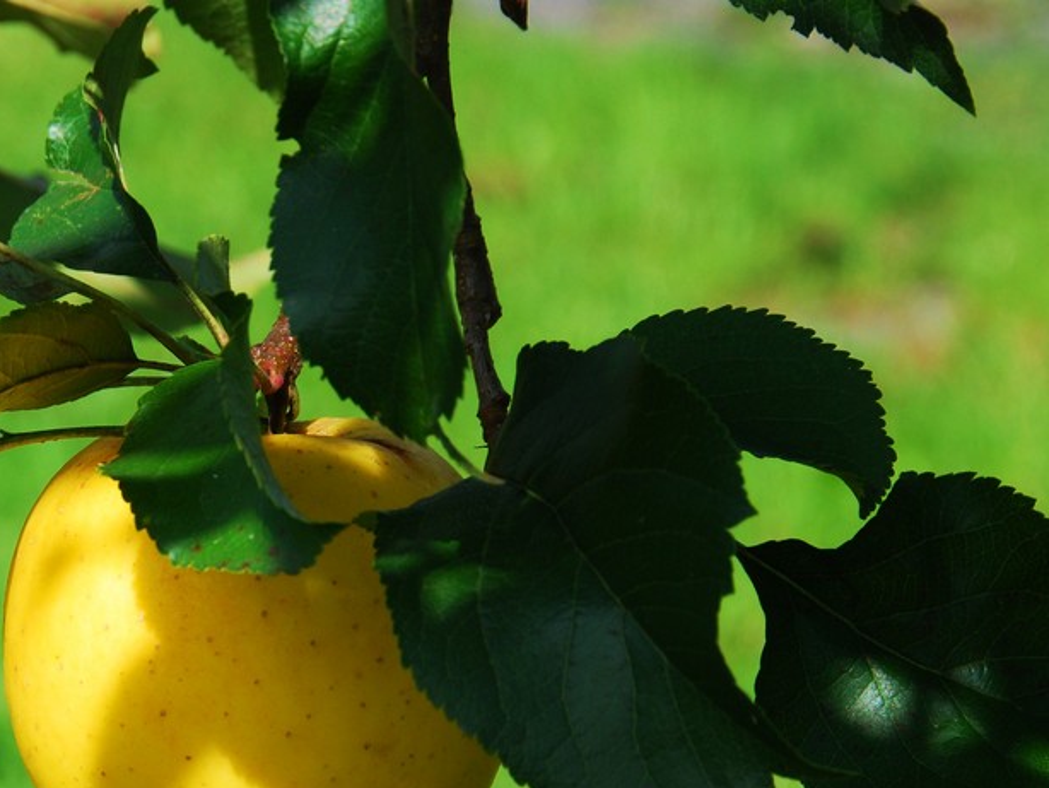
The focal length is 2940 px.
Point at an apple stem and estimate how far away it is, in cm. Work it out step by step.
Pixel: (279, 373)
Opposite edges: (279, 315), (279, 431)
Size in pixels = 431 - 315 = 116 px
Physical size: about 1.7 cm
Depth = focal length * physical size / size in pixels = 2940 * 1.7 / 116 = 43.1 cm
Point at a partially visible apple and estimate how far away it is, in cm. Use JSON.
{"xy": [236, 693], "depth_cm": 41.5}
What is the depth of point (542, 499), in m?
0.37
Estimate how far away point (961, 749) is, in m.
0.39
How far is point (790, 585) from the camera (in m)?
0.41
